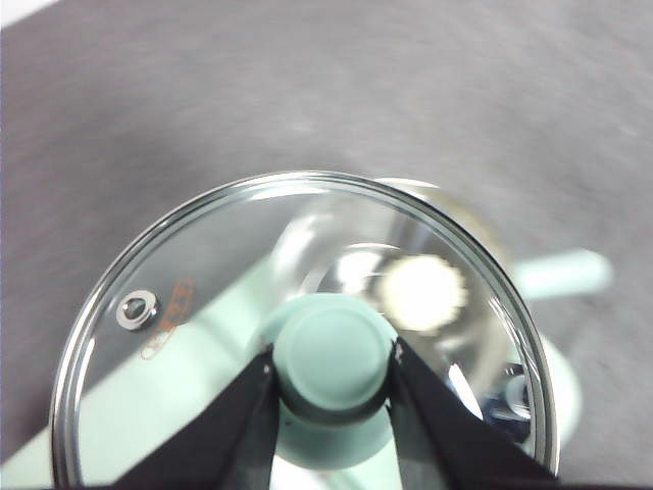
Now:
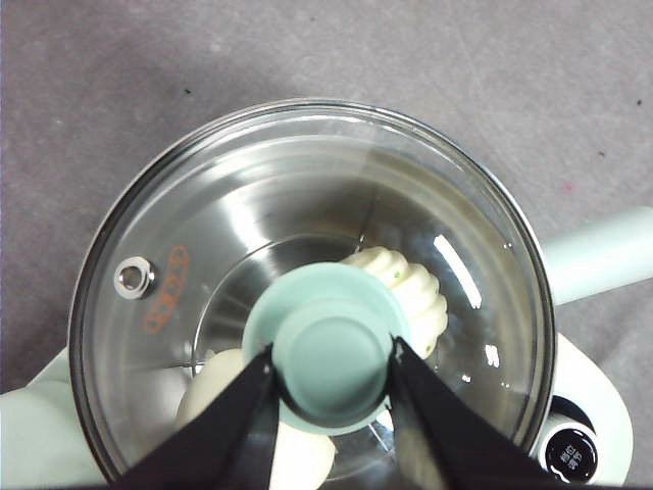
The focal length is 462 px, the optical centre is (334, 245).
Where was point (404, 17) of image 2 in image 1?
[425, 122]
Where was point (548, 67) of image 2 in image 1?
[521, 162]
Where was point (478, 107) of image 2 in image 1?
[474, 184]
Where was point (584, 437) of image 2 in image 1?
hidden
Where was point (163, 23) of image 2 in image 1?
[265, 111]
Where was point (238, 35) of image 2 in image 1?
[314, 123]
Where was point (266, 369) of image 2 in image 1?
on the gripper
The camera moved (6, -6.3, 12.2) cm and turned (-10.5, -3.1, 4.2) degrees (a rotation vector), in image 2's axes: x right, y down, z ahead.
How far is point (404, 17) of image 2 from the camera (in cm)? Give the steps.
Same point in image 1: (425, 122)
Lens distortion: small
With the camera's turn undone = (425, 122) rotated by (10.5, 3.1, -4.2) degrees = (445, 15)
Parallax in x = 445 - 404 = 41 px
Pixels from centre = 445 - 334 = 111 px
Depth = (focal length * move right - pixels from centre * move ahead) / parallax = (462 * 6 - 111 * 12.2) / 41 = (2772 - 1354.2) / 41 = 1417.8 / 41 = 34.6 cm
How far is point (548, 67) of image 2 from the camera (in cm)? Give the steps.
Same point in image 1: (521, 162)
Lens distortion: small
With the camera's turn undone = (521, 162) rotated by (10.5, 3.1, -4.2) degrees = (552, 51)
Parallax in y = 51 - 67 = -16 px
Pixels from centre = 51 - 245 = -194 px
Depth = (focal length * move down - pixels from centre * move ahead) / parallax = (462 * (-6.3) - (-194) * 12.2) / (-16) = (-2910.6 - (-2366.8)) / (-16) = -543.8 / (-16) = 34.0 cm
